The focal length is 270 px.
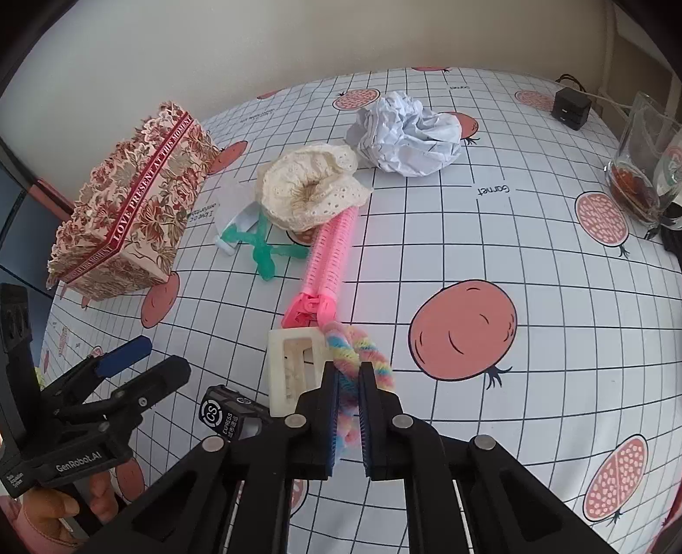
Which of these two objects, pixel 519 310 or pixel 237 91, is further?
pixel 237 91

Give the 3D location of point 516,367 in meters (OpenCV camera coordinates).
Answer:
(0.106, 0.053, 0.129)

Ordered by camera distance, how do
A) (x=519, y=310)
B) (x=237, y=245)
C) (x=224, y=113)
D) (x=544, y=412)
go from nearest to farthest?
(x=544, y=412) < (x=519, y=310) < (x=237, y=245) < (x=224, y=113)

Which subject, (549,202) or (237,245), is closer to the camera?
(549,202)

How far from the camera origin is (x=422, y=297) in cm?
16.7

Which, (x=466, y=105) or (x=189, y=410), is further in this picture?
(x=466, y=105)

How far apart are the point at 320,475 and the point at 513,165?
0.879 ft

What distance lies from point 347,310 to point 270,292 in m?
0.07

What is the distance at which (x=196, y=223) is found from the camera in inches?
11.04

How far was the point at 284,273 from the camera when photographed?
0.677ft

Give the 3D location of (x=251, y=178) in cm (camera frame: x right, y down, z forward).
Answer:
(-10.4, -11.6, 28.4)

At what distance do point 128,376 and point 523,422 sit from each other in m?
0.36

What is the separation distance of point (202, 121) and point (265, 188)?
48.5cm

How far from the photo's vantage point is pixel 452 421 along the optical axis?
12.8cm

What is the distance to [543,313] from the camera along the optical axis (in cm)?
13.7

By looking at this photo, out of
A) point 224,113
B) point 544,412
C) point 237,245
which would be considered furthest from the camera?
point 224,113

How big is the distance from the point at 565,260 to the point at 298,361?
0.656 feet

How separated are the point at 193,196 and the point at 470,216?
0.32 meters

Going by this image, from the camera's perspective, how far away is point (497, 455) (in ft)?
0.18

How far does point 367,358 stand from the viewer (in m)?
0.13

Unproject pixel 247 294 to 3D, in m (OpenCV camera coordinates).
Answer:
(-0.076, 0.013, 0.209)

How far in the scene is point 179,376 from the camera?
12.9 centimetres

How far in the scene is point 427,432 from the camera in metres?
0.07
